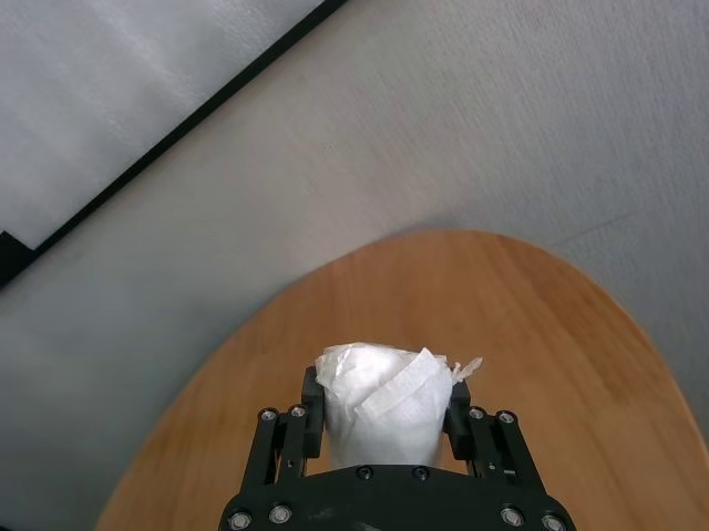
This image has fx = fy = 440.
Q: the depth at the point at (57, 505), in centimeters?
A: 154.3 centimeters.
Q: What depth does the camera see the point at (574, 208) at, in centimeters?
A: 49.5 centimeters.
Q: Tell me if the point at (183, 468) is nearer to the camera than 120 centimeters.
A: Yes.
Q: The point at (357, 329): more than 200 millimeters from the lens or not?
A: Yes.
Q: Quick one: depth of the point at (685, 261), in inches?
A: 20.5 inches.
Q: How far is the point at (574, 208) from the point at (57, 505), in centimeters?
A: 191.0 centimeters.
